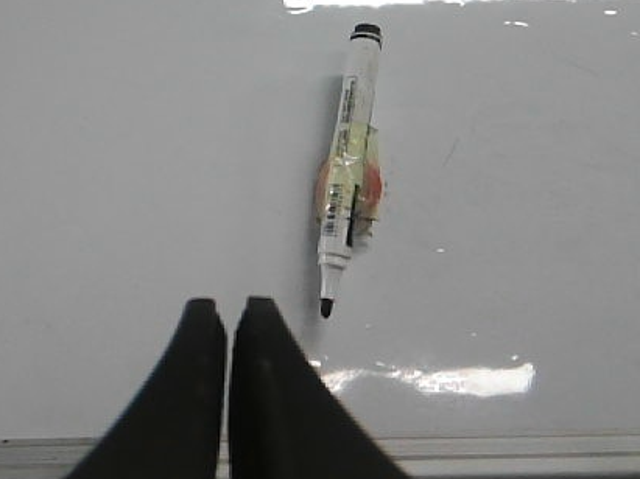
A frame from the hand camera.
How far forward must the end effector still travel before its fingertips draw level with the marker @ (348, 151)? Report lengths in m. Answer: 0.219 m.
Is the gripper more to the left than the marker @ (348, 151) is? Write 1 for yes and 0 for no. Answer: 1
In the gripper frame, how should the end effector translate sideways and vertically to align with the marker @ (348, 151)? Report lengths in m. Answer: 0.056 m right / 0.054 m down.
